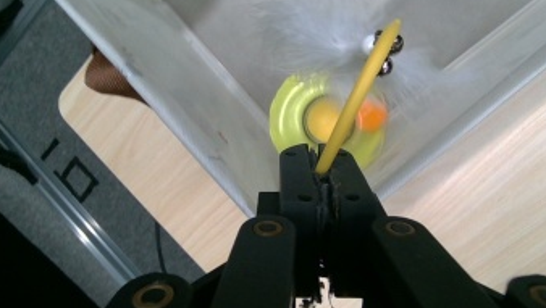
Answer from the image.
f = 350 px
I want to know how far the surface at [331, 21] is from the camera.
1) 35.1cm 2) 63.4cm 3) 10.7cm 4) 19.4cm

1

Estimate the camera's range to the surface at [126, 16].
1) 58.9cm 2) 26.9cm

2

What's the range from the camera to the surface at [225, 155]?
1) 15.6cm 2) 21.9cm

2

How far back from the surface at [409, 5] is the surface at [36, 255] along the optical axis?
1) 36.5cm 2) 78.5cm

2

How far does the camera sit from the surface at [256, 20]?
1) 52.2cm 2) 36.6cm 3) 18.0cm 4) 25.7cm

2

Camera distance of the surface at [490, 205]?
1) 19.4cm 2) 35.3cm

2

